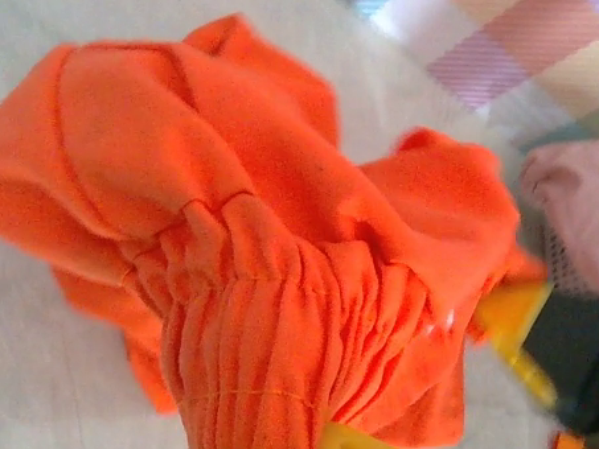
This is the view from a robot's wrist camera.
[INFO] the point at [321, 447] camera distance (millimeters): 78
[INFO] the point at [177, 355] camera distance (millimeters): 90
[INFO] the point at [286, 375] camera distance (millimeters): 79
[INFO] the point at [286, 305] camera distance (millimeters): 84
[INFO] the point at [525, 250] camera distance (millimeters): 608
